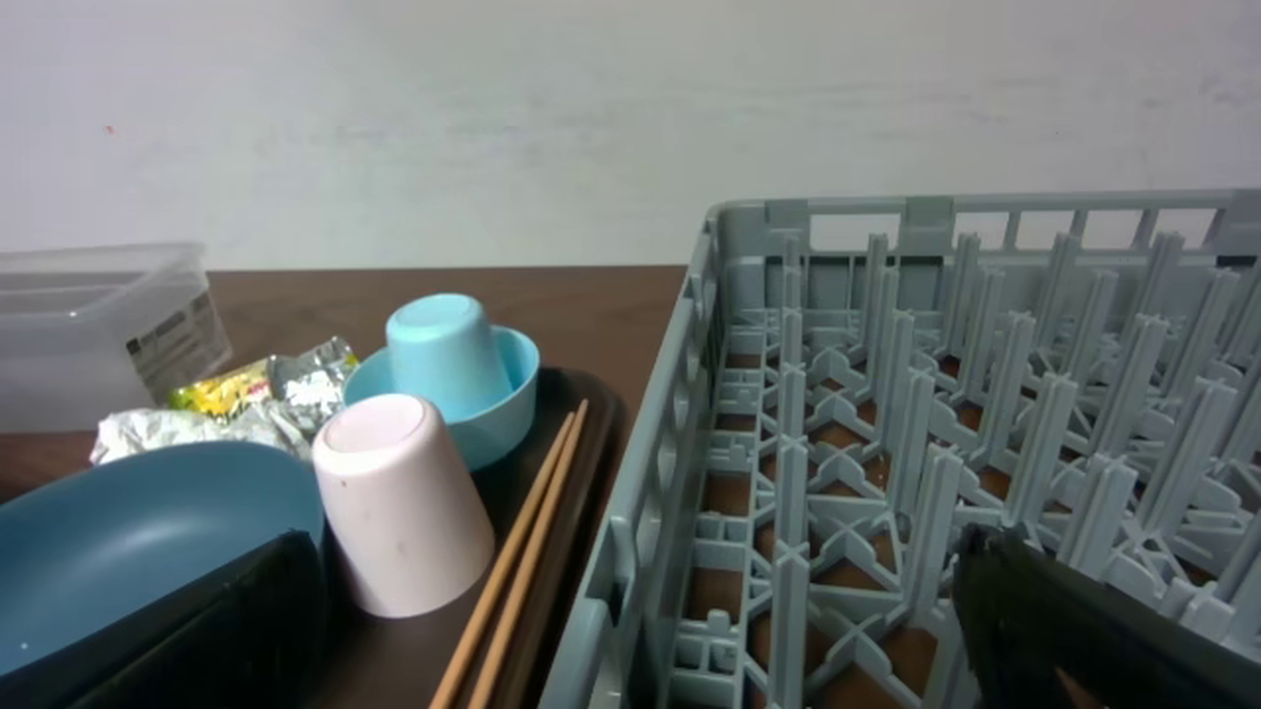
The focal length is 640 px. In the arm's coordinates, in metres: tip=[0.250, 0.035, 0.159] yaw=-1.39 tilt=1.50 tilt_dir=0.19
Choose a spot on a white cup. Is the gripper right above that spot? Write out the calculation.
White cup: pixel (404, 511)
Going straight down, the gripper lands: below the picture
Gap right in the picture ≈ -0.107 m
Gap up in the picture ≈ 0.137 m
Picture right, in the arm's axes = (cos(yaw), sin(yaw)) = (cos(-1.39), sin(-1.39)) = (0.180, -0.984)
Picture up, in the arm's axes = (-sin(yaw), cos(yaw)) = (0.984, 0.180)
Move = gap right · picture right + gap up · picture up = -0.107 · (0.180, -0.984) + 0.137 · (0.984, 0.180) = (0.116, 0.130) m
Target = tip + move = (0.250, 0.035) + (0.116, 0.130) = (0.366, 0.165) m
Length of the move = √(0.116² + 0.130²) = 0.174 m
Lined up (within 0.02 m)? 0.174 ≥ 0.02, so no
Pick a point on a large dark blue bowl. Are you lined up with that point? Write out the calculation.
Large dark blue bowl: pixel (121, 532)
Going straight down, the gripper lands: below the picture
Gap right in the picture ≈ -0.287 m
Gap up in the picture ≈ 0.178 m
Picture right, in the arm's axes = (cos(yaw), sin(yaw)) = (cos(-1.39), sin(-1.39)) = (0.180, -0.984)
Picture up, in the arm's axes = (-sin(yaw), cos(yaw)) = (0.984, 0.180)
Move = gap right · picture right + gap up · picture up = -0.287 · (0.180, -0.984) + 0.178 · (0.984, 0.180) = (0.123, 0.314) m
Target = tip + move = (0.250, 0.035) + (0.123, 0.314) = (0.373, 0.349) m
Length of the move = √(0.123² + 0.314²) = 0.337 m
Lined up (within 0.02 m)? 0.337 ≥ 0.02, so no
